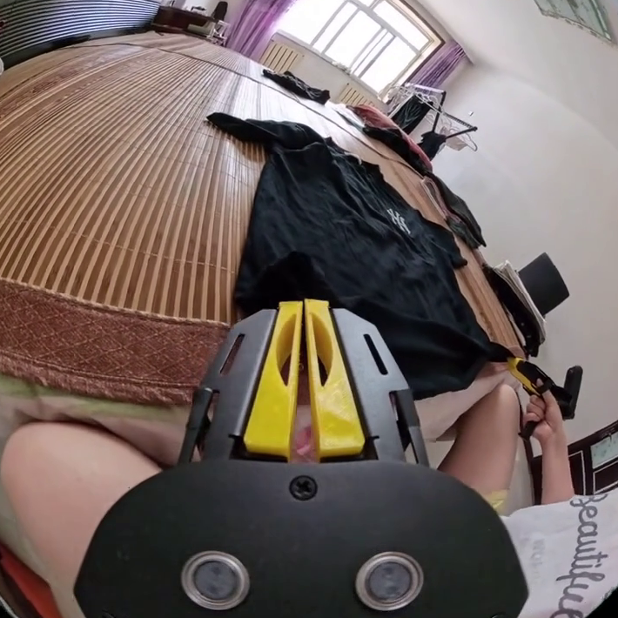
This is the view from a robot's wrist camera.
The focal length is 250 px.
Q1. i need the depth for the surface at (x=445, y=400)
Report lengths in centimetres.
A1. 45.6 centimetres.

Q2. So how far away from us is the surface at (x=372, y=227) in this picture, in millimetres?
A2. 544 millimetres.

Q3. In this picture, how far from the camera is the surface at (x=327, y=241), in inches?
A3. 16.7 inches.

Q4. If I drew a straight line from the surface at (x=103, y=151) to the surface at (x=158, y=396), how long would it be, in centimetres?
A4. 35.2 centimetres.

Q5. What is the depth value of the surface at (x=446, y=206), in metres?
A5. 1.177 metres.

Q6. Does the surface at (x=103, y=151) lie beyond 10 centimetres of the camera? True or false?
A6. True.

